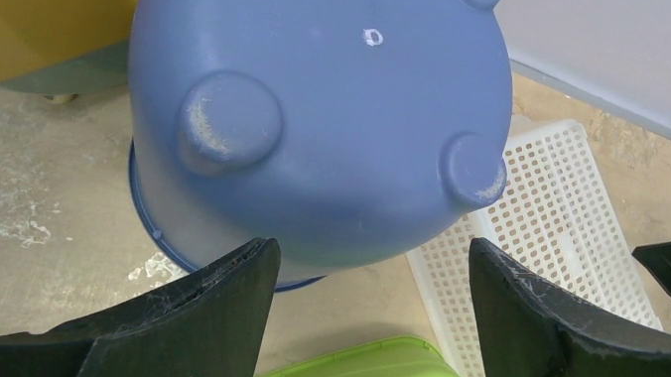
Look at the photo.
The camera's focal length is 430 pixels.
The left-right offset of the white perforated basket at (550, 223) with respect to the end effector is one hundred seventy-two millimetres right.
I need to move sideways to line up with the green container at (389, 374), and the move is three millimetres right.
